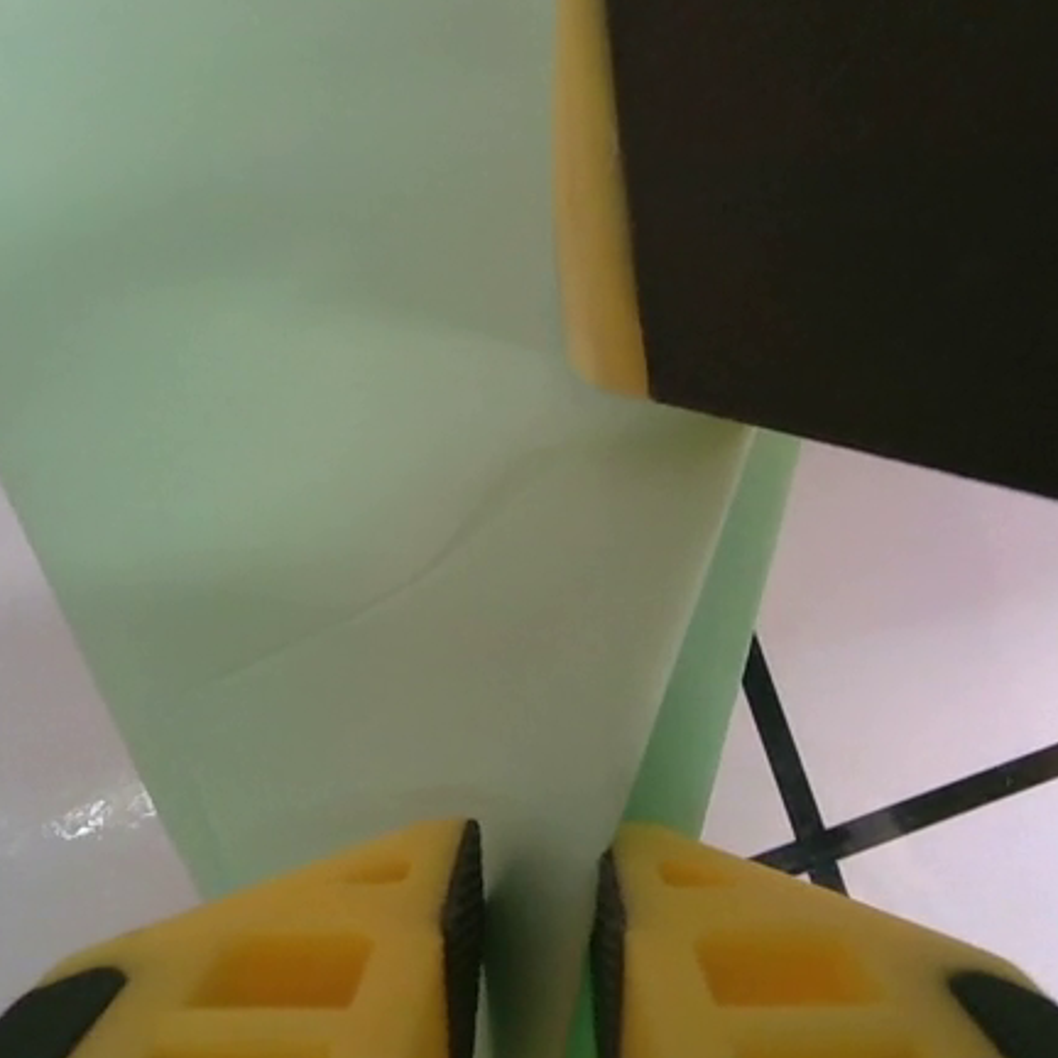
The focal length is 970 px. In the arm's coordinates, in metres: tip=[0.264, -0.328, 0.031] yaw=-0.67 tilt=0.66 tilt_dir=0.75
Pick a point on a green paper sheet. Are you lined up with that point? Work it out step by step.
Green paper sheet: pixel (202, 177)
Going straight down, the gripper lands at: (516, 838)
Offset right in the picture ≈ -0.042 m
Offset up in the picture ≈ 0.084 m
Picture right, in the arm's axes = (cos(yaw), sin(yaw)) = (cos(-0.67), sin(-0.67)) = (0.784, -0.621)
Picture up, in the arm's axes = (-sin(yaw), cos(yaw)) = (0.621, 0.784)
Move = offset right × picture right + offset up × picture up = -0.042 × (0.784, -0.621) + 0.084 × (0.621, 0.784) = (0.019, 0.092) m
New position = tip + move = (0.264, -0.328) + (0.019, 0.092) = (0.283, -0.236) m
Distance to move = √(0.019² + 0.092²) = 0.094 m
Lined up (within 0.02 m)? 0.094 ≥ 0.02, so no
